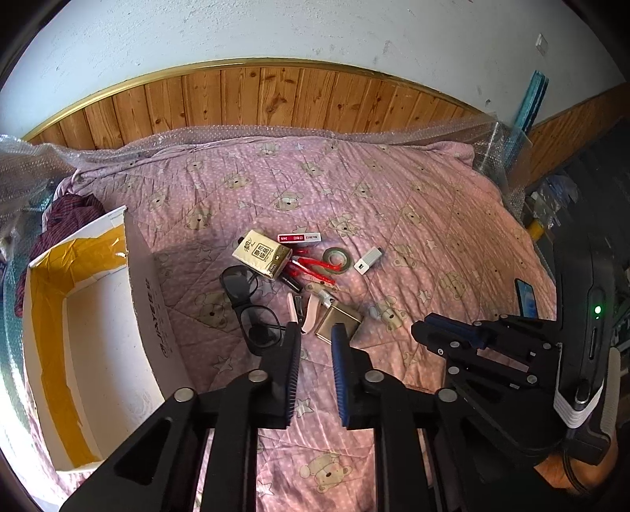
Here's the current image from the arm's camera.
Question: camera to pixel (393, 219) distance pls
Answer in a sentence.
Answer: The camera depth at pixel (393, 219) is 49.7 cm.

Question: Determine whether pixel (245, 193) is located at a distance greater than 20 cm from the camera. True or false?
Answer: true

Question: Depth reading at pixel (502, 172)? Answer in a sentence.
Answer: The image puts pixel (502, 172) at a depth of 75.2 cm.

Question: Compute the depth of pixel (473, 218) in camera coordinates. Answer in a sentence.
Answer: The distance from the camera to pixel (473, 218) is 57.3 cm.

